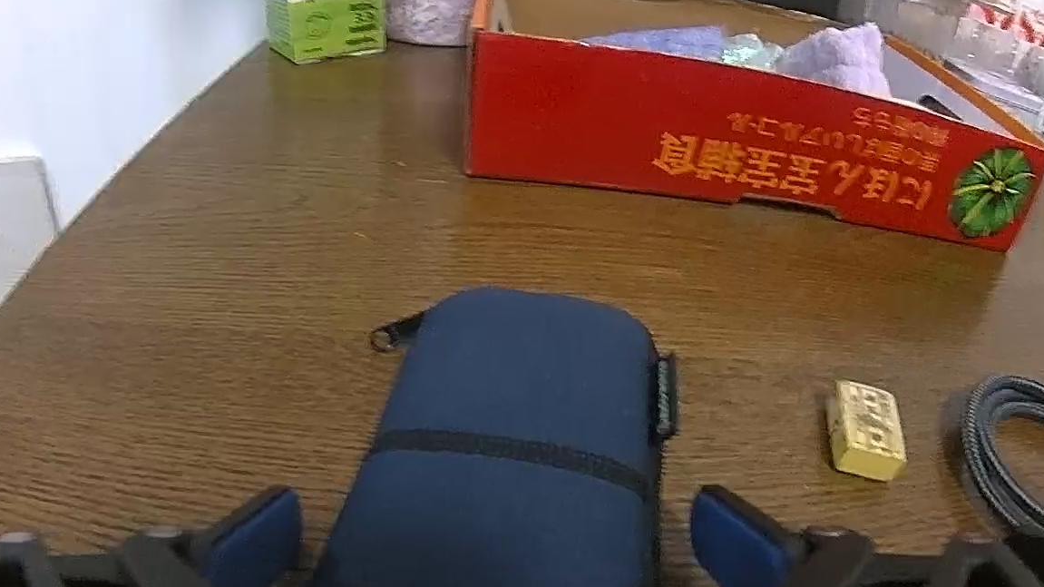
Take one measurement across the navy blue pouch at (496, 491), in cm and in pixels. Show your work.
Physical span ~ 6.6 cm
Edges: (355, 480), (656, 504)
Apparent span = sqrt((656 - 355)**2 + (504 - 480)**2) = 302 px
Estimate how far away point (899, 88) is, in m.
0.434
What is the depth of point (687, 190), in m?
0.311
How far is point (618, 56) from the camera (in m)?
0.270
